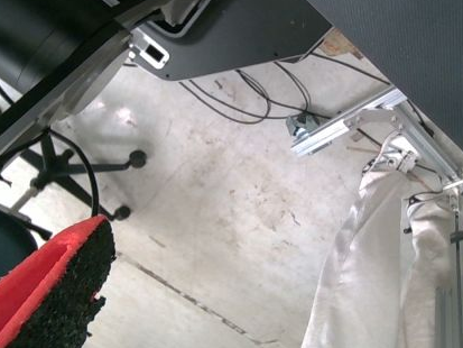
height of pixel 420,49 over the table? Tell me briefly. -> Its height is 0.0 centimeters.
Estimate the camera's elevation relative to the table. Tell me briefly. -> The camera is at 17.1 centimeters.
